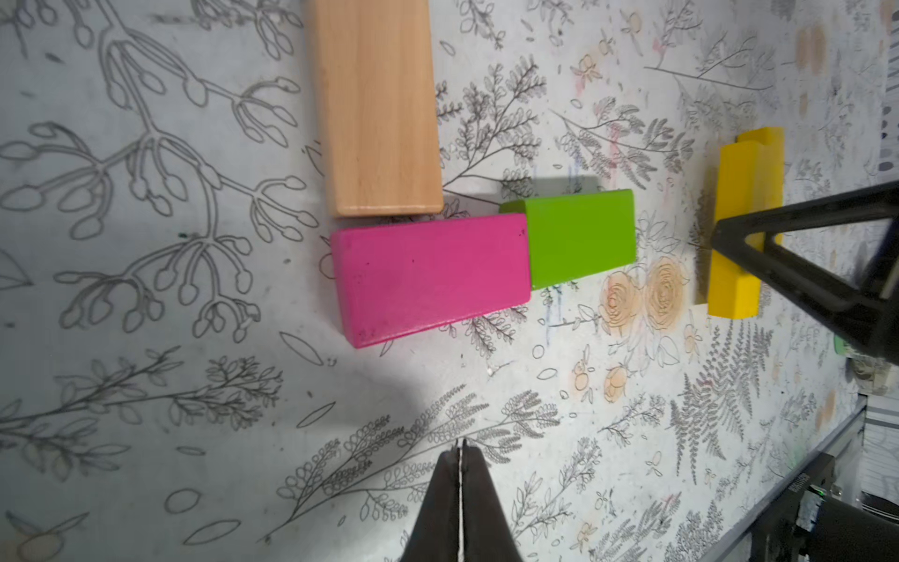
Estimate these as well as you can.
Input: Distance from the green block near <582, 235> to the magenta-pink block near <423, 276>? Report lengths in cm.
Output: About 6.7 cm.
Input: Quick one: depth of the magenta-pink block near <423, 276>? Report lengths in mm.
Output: About 87 mm.
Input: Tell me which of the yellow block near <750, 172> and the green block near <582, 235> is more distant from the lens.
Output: The yellow block.
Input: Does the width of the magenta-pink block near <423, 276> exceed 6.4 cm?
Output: No.
